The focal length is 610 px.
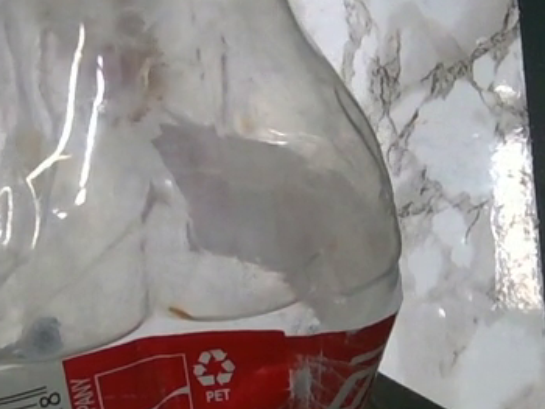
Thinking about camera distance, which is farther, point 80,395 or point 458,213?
point 458,213

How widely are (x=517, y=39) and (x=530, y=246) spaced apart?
0.10 metres

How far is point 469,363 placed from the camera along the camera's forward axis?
263mm

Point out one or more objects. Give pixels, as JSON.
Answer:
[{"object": "short clear bottle", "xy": [172, 269]}]

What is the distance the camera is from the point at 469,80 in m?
0.30

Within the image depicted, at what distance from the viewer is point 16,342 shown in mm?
64

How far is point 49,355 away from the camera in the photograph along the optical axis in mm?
64

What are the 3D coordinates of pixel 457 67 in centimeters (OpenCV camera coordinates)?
(8.7, -6.4, 30.8)

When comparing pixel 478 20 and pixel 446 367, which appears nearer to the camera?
pixel 446 367

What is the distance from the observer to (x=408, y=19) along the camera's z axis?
320 millimetres

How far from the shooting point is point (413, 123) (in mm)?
302

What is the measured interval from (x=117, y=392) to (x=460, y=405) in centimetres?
22.3

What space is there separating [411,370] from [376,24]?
0.17 m

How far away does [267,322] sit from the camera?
7.0 cm

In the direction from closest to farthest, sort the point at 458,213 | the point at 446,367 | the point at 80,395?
the point at 80,395 < the point at 446,367 < the point at 458,213

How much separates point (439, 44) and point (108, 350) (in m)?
0.28

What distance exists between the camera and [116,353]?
0.07 meters

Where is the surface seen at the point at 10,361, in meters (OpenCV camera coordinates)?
(-0.029, 0.017, 0.064)
